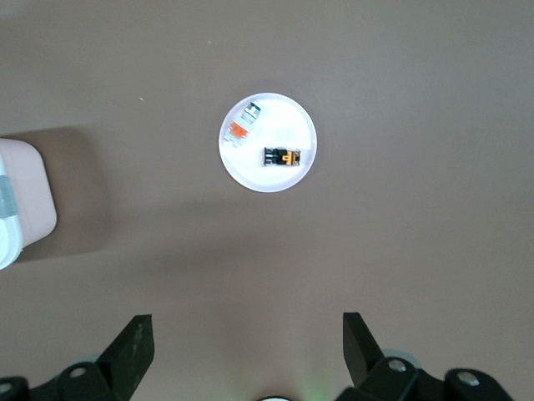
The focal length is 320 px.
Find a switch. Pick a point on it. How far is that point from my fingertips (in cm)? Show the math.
Where the fingertips would meet: pixel (247, 319), depth ~ 16.4 cm
Switch: pixel (283, 155), depth ~ 60.2 cm
Forward = object depth - fingertip depth = 60.2 - 16.4 = 43.8 cm
Right of the fingertips ~ 3.8 cm
Down from the fingertips ~ -14.5 cm
Distance = sqrt(forward**2 + right**2 + down**2) = sqrt(43.8**2 + 3.8**2 + (-14.5)**2) = 46.3 cm
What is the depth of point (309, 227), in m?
0.650
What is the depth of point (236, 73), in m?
0.605
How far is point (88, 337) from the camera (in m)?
0.701
